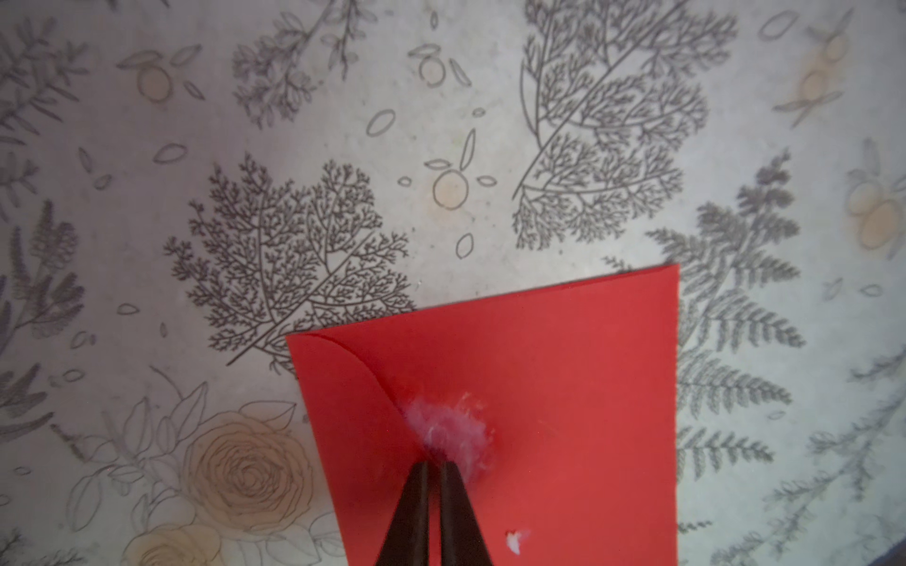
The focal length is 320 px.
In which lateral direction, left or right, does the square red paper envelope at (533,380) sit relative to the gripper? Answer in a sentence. Relative to my fingers, the square red paper envelope at (533,380) is on my right.
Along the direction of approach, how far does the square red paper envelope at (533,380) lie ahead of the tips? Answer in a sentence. Looking down the gripper's axis, the fingertips are behind the square red paper envelope at (533,380) by 7 mm.
